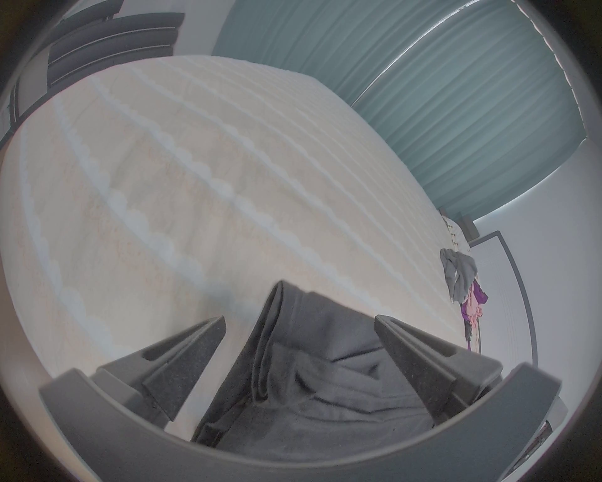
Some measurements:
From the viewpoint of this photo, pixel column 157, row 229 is 9.9 centimetres away.
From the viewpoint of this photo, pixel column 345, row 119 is 54.9 centimetres away.
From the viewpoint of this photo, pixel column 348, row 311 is 16.5 centimetres away.
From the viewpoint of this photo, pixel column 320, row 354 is 12.8 centimetres away.
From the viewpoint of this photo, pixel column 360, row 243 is 23.1 centimetres away.
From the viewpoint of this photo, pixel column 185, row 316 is 9.0 centimetres away.
